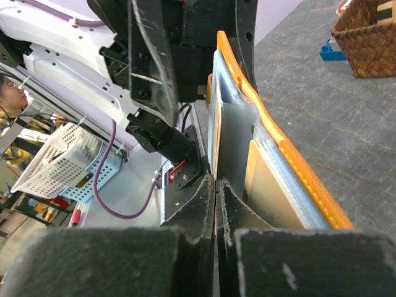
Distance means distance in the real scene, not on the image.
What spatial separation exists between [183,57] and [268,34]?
54.0 centimetres

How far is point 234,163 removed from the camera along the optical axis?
0.399ft

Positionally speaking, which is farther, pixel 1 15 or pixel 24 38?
pixel 24 38

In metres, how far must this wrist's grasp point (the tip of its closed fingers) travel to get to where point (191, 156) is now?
0.408

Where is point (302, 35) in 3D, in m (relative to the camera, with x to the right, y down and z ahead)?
(0.221, -0.239, 0.549)

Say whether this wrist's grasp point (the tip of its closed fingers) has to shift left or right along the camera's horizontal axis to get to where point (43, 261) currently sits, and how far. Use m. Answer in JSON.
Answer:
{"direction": "left", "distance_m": 0.029}

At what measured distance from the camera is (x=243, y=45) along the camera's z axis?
0.697ft

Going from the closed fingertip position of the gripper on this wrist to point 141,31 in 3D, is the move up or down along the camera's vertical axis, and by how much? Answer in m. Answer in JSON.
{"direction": "up", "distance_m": 0.099}

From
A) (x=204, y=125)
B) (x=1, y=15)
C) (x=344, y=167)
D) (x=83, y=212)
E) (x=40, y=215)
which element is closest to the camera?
(x=344, y=167)

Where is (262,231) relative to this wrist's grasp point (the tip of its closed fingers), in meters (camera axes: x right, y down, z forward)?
(-0.002, -0.007, -0.116)

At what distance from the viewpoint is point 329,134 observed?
339 millimetres

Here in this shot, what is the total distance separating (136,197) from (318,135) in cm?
46.1

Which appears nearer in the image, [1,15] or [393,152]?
[393,152]

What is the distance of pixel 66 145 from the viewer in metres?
1.100

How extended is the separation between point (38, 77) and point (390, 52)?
0.814 metres

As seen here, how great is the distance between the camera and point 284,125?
0.416 metres

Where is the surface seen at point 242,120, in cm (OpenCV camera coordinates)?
(1.9, -1.2, 11.3)

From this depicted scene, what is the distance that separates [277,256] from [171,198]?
1.646 ft

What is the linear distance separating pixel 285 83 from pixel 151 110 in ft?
1.143

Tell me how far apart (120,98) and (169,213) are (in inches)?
8.92

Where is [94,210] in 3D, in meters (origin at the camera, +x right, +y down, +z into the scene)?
(-0.307, 0.184, 0.821)

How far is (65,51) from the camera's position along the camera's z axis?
1.293ft

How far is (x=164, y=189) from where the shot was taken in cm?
56.9

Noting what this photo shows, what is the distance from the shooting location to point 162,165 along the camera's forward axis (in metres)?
0.651

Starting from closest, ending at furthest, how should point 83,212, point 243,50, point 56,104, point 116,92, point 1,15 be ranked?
point 243,50 → point 1,15 → point 116,92 → point 56,104 → point 83,212

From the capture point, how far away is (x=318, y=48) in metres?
0.474
